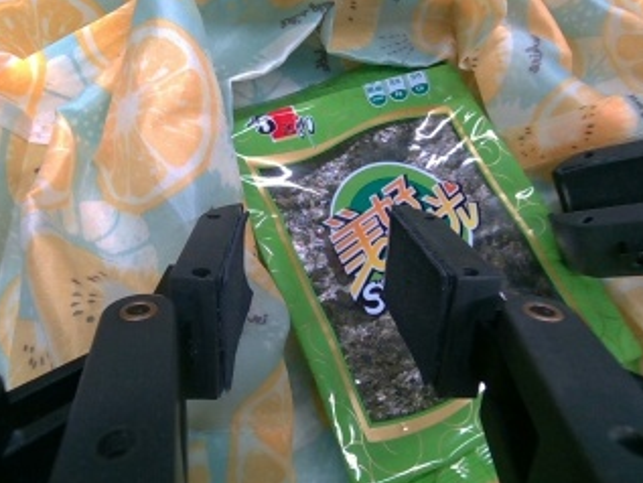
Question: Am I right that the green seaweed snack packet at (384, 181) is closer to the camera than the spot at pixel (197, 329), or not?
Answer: nope

